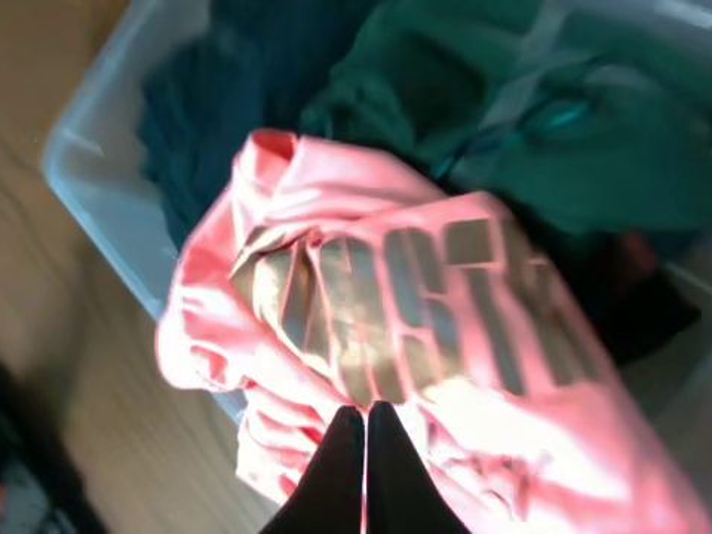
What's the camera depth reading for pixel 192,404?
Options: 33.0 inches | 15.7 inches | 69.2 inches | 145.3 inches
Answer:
15.7 inches
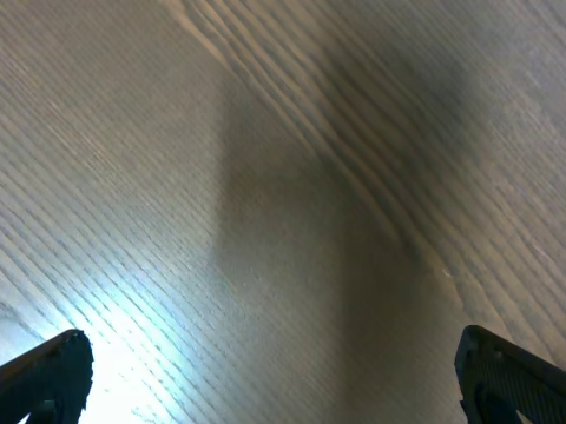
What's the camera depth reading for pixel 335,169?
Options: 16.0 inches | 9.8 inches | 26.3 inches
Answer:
9.8 inches
